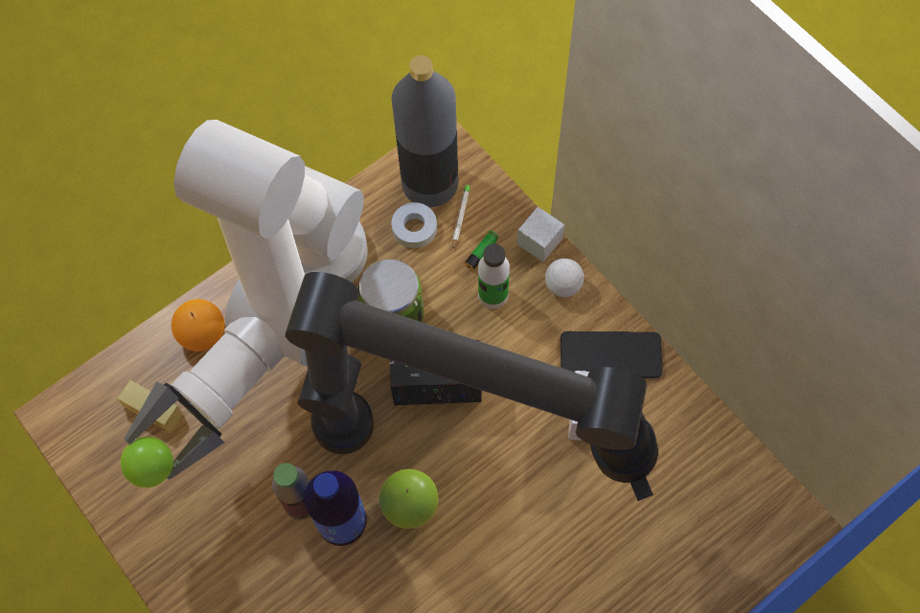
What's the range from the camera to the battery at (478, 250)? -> The distance from the camera to the battery at (478, 250) is 1.79 meters.
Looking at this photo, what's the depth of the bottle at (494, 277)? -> Looking through the camera, the bottle at (494, 277) is about 1.67 meters away.
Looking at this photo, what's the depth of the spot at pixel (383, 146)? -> The distance from the camera to the spot at pixel (383, 146) is 2.84 meters.
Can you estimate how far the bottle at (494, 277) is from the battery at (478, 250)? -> Between the battery at (478, 250) and the bottle at (494, 277), the distance is 0.12 meters.
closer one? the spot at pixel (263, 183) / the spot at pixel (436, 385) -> In the depth comparison of the spot at pixel (263, 183) and the spot at pixel (436, 385), the closer one is the spot at pixel (263, 183).
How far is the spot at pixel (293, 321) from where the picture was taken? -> The camera sees the spot at pixel (293, 321) at a depth of 1.29 meters.
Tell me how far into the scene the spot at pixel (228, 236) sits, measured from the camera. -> Along the camera's viewing axis, the spot at pixel (228, 236) is 1.44 meters out.
